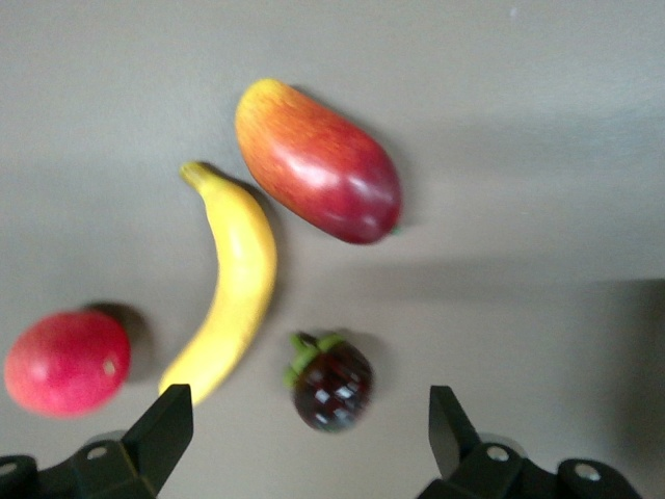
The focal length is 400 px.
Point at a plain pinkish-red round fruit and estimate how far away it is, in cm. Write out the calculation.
Position in the image: (68, 362)
Endpoints: (67, 312), (67, 417)
Apparent size = 417 - 312 = 105 px
Real size ≈ 7.5 cm
Depth = focal length · real size / apparent size = 400 · 7.5 / 105 = 28.6 cm
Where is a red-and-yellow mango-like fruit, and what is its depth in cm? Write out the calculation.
Position in the image: (318, 160)
Endpoints: (236, 111), (399, 217)
Apparent size = √((399 - 236)² + (217 - 111)²) = 194 px
Real size ≈ 11.5 cm
Depth = focal length · real size / apparent size = 400 · 11.5 / 194 = 23.7 cm
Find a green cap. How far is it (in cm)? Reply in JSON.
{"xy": [304, 360], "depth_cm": 28.3}
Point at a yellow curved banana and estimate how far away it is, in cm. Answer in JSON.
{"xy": [236, 274], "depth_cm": 26.9}
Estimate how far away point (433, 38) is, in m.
0.25
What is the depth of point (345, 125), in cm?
23.2
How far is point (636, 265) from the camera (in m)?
0.27
